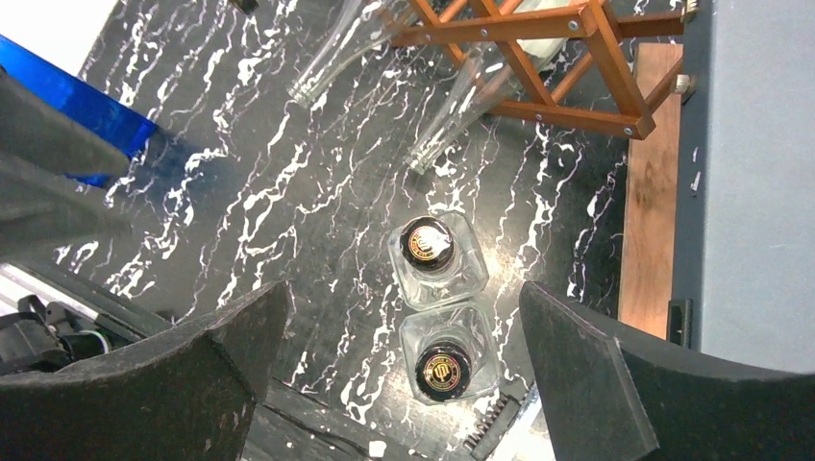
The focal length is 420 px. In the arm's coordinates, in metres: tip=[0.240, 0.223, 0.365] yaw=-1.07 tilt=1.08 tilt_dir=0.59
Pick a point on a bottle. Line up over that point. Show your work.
Bottle: at (433, 249)
Where the gripper would land: (440, 304)
Offset right in the picture: about 0.005 m
Offset up in the picture: about 0.026 m
Picture right, in the arm's axes = (cos(yaw), sin(yaw)) = (cos(-1.07), sin(-1.07)) = (0.480, -0.877)
Picture up, in the arm's axes = (-sin(yaw), cos(yaw)) = (0.877, 0.480)
Move = offset right * picture right + offset up * picture up = 0.005 * (0.480, -0.877) + 0.026 * (0.877, 0.480) = (0.025, 0.008) m
New position = tip + move = (0.240, 0.223) + (0.025, 0.008) = (0.265, 0.231) m
Length of the move = sqrt(0.025^2 + 0.008^2) = 0.026 m
Already lined up (within 0.02 m)? 0.026 >= 0.02, so no
